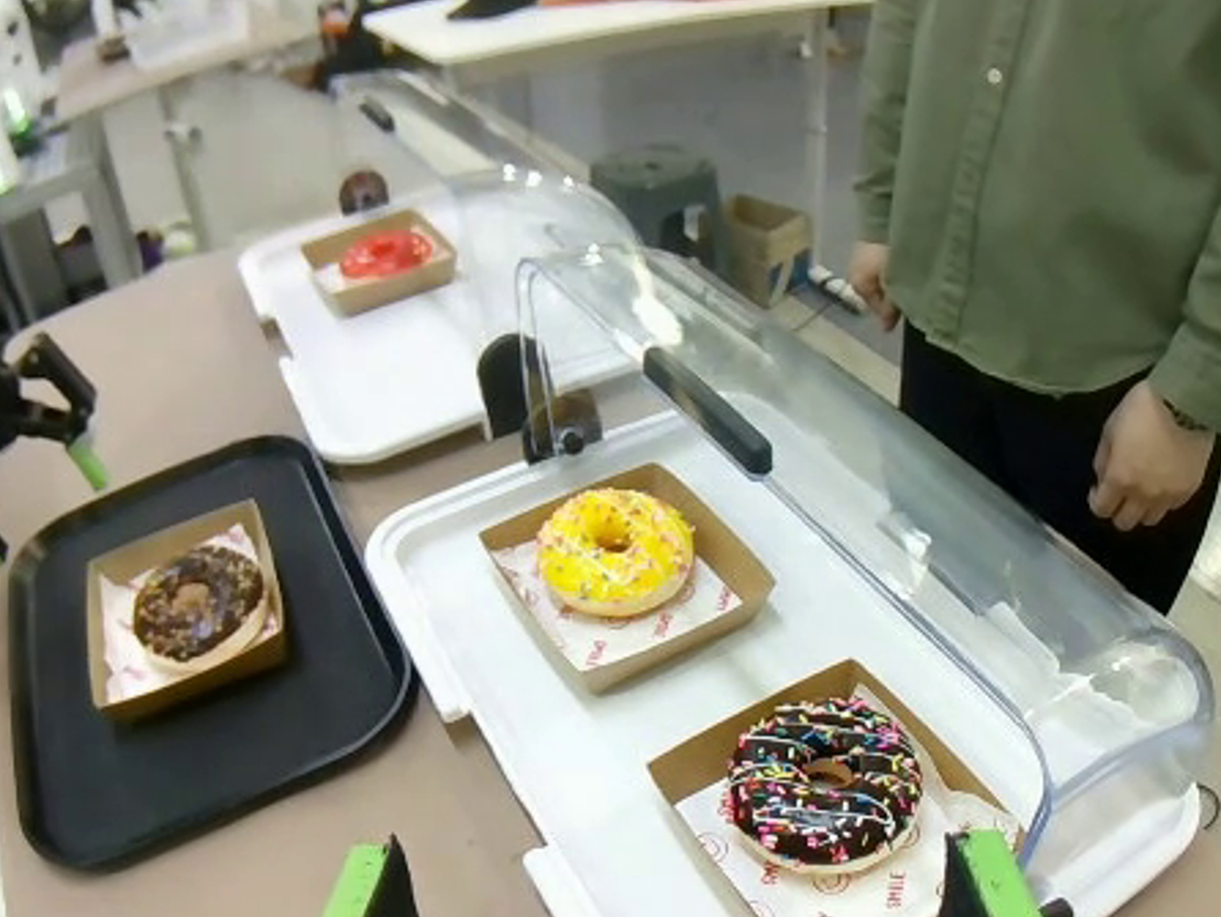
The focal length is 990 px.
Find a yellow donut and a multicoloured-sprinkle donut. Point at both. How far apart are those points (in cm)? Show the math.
Yellow donut: pixel (614, 551), depth ≈ 59.6 cm
Multicoloured-sprinkle donut: pixel (828, 773), depth ≈ 45.4 cm
Difference across the image ≈ 15.6 cm
Depth difference = 59.6 − 45.4 = 14.2 cm
Total distance = √(difference across the image² + depth difference²) = √(15.6² + 14.2²) = 21.1 cm
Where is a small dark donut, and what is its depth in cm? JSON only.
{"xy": [206, 592], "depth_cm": 56.6}
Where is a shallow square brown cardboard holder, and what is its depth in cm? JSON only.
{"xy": [724, 551], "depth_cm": 59.5}
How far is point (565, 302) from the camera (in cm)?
57.8
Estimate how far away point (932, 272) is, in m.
0.722
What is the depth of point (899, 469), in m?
0.446
